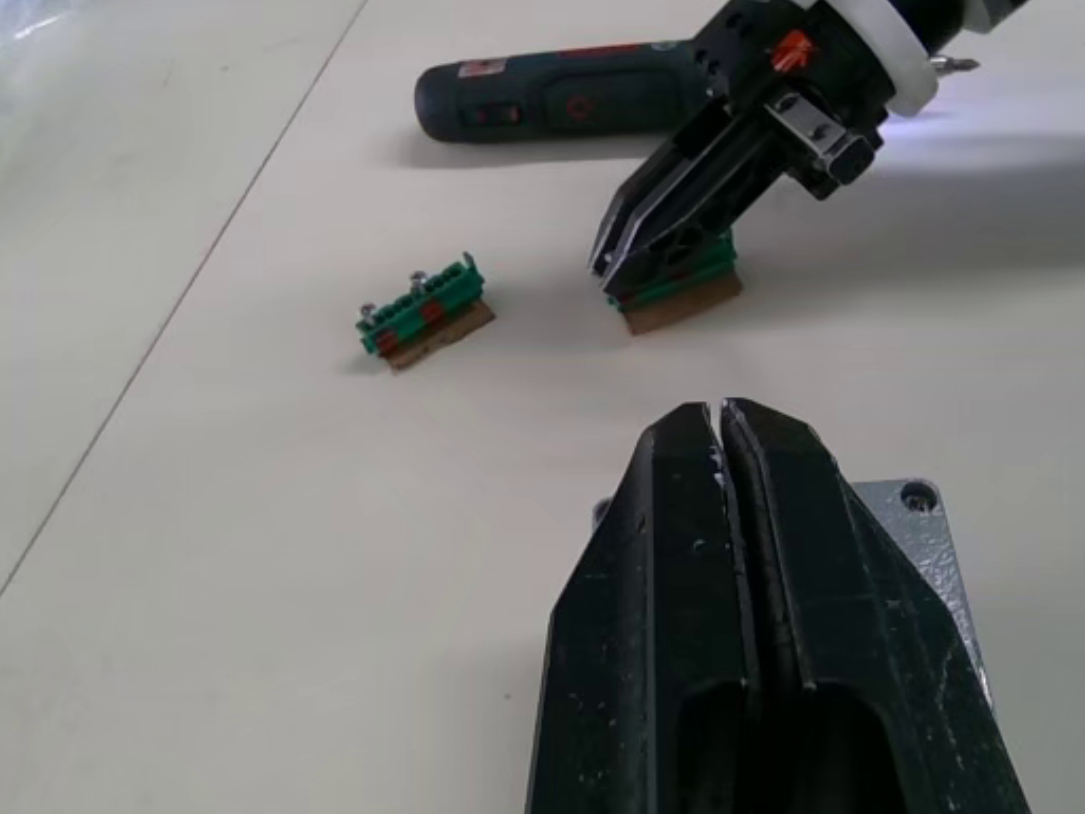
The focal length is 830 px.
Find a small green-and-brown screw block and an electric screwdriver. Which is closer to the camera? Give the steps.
Small green-and-brown screw block: at (673, 286), depth ≈ 30.0 cm
Electric screwdriver: at (591, 91), depth ≈ 34.2 cm
Compare the depths: 30.0 < 34.2
Answer: small green-and-brown screw block
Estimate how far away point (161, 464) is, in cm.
29.3
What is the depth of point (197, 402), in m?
0.309
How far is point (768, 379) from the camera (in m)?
0.276
